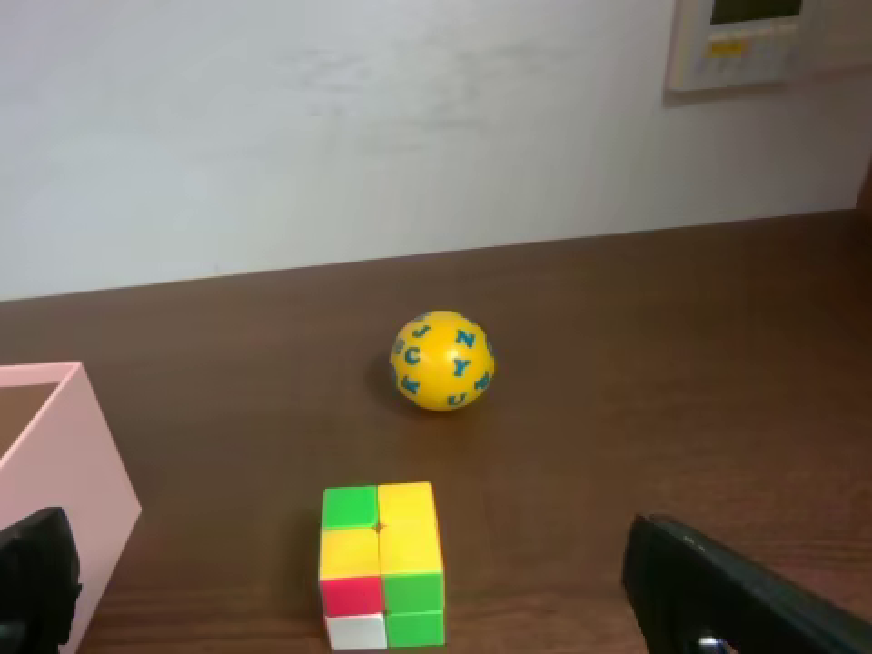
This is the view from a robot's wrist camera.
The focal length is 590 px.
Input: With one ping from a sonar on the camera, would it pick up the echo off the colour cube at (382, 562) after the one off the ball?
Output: no
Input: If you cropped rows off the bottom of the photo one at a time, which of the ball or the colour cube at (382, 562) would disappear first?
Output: the colour cube
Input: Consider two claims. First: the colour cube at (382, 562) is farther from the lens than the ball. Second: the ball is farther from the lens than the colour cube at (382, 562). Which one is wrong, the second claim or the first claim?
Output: the first claim
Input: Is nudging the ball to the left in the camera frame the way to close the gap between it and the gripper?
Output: yes
